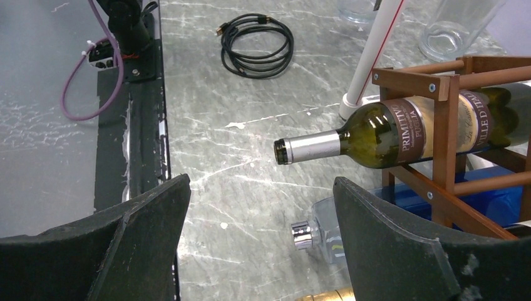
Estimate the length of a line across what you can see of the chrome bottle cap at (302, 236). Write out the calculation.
True size ≈ 3.1 cm
Opposite edges: (299, 222), (305, 248)
Apparent size = sqrt((305 - 299)^2 + (248 - 222)^2) = 27 px
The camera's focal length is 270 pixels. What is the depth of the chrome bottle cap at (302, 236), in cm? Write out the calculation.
Depth = focal length * true size / apparent size = 270 * 3.1 / 27 = 31.0 cm
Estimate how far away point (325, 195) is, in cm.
42.6
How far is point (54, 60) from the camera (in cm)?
56.2
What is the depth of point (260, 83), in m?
0.532
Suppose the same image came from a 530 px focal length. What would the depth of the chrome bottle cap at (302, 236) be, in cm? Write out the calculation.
Depth = focal length * true size / apparent size = 530 * 3.1 / 27 = 60.9 cm
